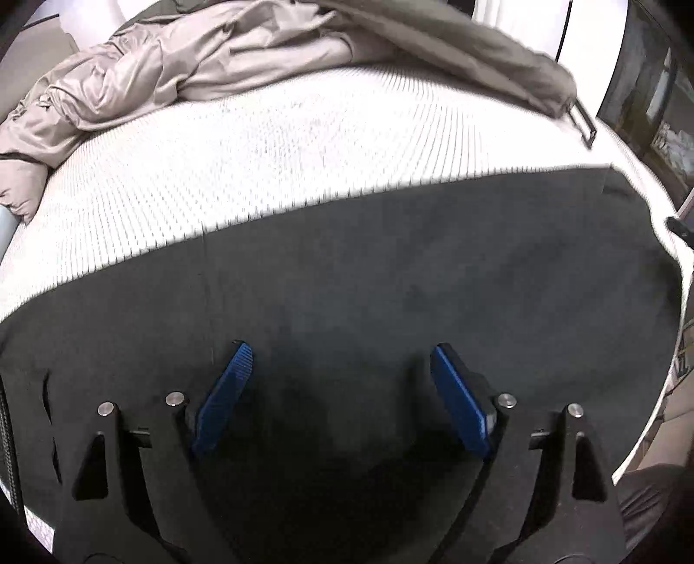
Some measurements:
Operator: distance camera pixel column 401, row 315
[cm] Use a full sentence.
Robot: The distance between the lens and pixel column 401, row 315 is 16.2cm.
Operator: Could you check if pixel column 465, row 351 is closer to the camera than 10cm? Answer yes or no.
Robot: no
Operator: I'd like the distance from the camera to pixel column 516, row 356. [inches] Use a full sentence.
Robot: The z-distance from the camera to pixel column 516, row 356 is 5.8in.
